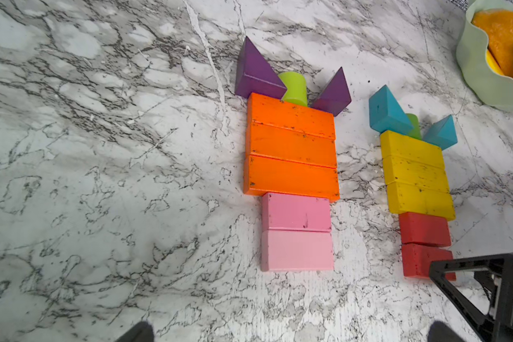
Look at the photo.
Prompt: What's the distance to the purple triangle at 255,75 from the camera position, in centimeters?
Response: around 23.9 cm

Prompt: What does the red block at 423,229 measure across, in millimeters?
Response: around 31 mm

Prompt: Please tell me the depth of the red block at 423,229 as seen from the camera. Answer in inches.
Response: around 11.4 in

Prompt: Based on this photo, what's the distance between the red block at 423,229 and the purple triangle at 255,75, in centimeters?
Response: around 22.0 cm

